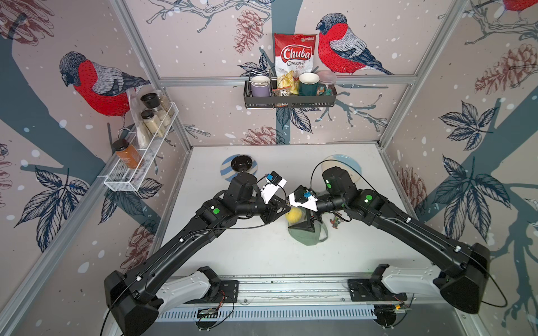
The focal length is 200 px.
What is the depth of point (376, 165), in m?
1.139
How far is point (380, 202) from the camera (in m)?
0.523
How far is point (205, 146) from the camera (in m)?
1.267
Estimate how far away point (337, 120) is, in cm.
119.1
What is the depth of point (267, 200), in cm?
60.6
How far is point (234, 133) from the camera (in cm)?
122.7
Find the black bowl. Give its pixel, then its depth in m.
(239, 161), 1.076 m
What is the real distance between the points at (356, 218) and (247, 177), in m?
0.303
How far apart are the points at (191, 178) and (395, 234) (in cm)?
95.0
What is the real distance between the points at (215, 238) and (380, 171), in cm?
94.6
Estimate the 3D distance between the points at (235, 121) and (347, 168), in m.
0.675
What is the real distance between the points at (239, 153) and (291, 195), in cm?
68.5
